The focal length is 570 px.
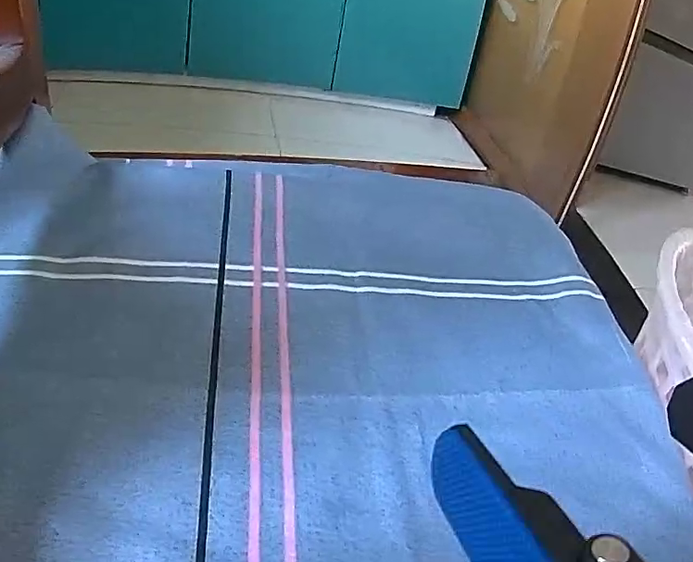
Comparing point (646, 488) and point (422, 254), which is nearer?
point (646, 488)

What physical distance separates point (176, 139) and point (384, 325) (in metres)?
1.132

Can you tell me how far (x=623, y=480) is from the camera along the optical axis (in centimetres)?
26.4

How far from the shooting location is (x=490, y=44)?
1546 mm

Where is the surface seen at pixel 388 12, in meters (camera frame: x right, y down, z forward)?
(0.153, -0.746, 1.485)

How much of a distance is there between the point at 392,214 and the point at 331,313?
111 mm

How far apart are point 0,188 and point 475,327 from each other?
306 millimetres

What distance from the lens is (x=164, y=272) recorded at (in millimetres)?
311

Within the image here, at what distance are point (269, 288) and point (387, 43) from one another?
55.83 inches

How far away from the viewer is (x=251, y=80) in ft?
5.075

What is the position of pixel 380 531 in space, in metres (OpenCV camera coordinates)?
(0.018, 0.103, 0.221)

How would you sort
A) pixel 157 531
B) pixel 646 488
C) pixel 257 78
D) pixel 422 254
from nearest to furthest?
pixel 157 531 → pixel 646 488 → pixel 422 254 → pixel 257 78

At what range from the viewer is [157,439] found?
23.0 centimetres

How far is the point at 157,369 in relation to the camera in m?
0.258

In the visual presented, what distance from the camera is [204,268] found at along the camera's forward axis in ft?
1.050

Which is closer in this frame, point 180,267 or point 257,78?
point 180,267

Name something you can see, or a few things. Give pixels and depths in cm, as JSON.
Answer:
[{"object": "blue cloth", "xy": [247, 417], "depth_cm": 25.1}]

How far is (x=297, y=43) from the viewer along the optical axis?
1.498 metres
